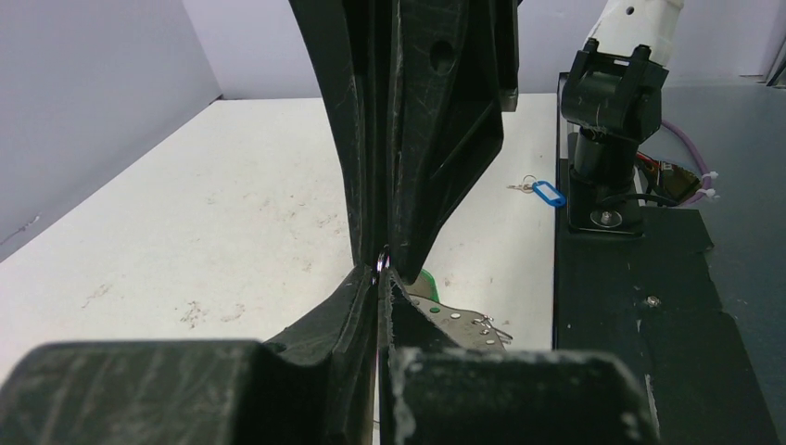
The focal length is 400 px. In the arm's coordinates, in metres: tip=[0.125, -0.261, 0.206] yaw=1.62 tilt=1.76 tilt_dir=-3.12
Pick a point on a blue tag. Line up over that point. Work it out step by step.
Blue tag: pixel (544, 189)
Where the gripper would land: (377, 272)
Offset right in the picture ≈ 0.161 m
Offset up in the picture ≈ 0.294 m
Picture right, in the arm's axes = (cos(yaw), sin(yaw)) = (cos(1.62), sin(1.62)) = (-0.049, 0.999)
Picture up, in the arm's axes = (-sin(yaw), cos(yaw)) = (-0.999, -0.049)
Move = offset right × picture right + offset up × picture up = 0.161 × (-0.049, 0.999) + 0.294 × (-0.999, -0.049) = (-0.302, 0.146) m
Goal = tip + move = (0.125, -0.261) + (-0.302, 0.146) = (-0.177, -0.115) m
Distance to move = √((-0.302)² + 0.146²) = 0.335 m
Lined up already (within 0.02 m)? 0.335 ≥ 0.02, so no
